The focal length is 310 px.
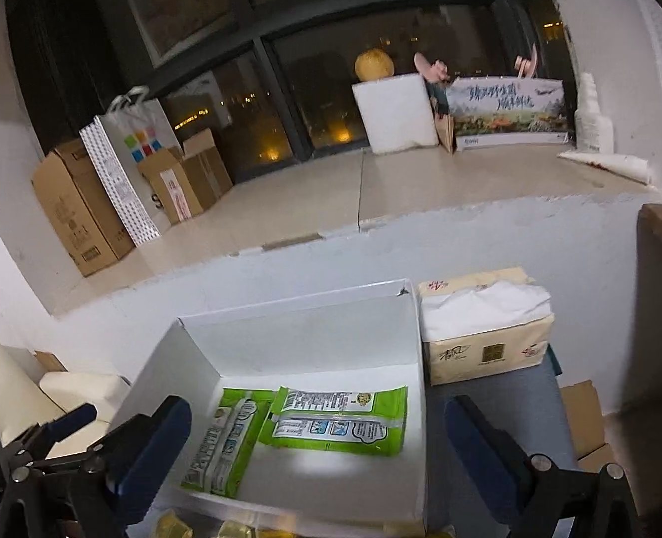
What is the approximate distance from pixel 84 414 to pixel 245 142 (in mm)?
889

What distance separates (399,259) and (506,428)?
0.25 m

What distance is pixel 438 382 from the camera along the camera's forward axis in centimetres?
29.6

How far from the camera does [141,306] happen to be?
20.60 inches

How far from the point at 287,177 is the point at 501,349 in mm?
665

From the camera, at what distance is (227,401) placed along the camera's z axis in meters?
0.34

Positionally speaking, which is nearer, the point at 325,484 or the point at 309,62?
the point at 325,484

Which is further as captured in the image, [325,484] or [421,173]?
[421,173]

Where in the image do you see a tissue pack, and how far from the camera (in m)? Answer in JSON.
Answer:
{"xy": [484, 329], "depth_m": 0.249}

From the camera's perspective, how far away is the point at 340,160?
760 millimetres

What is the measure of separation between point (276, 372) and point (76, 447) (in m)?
0.93

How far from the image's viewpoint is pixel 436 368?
282 millimetres

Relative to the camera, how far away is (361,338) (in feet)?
1.04

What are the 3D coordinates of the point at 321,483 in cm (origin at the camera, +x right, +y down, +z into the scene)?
(-0.7, 19.9, 23.5)

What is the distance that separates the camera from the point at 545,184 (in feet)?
1.19

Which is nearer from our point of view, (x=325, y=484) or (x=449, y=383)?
(x=325, y=484)

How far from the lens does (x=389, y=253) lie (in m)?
0.41

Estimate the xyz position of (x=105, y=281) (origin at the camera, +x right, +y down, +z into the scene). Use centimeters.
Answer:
(-56.0, 1.2, 61.5)

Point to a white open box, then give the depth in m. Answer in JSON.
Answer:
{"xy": [170, 359], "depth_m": 0.321}
